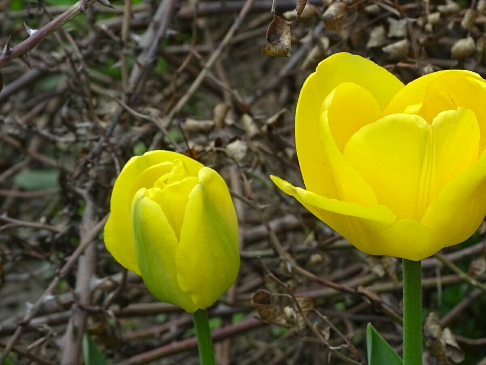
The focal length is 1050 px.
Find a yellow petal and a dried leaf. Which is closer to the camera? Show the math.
Yellow petal: at (366, 225), depth ≈ 32.8 cm
Dried leaf: at (280, 309), depth ≈ 46.3 cm
Comparison: 32.8 < 46.3
Closer: yellow petal
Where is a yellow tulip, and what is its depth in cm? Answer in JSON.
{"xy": [404, 154], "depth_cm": 32.6}
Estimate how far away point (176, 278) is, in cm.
36.3
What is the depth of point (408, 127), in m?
0.323
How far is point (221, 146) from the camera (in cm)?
51.1
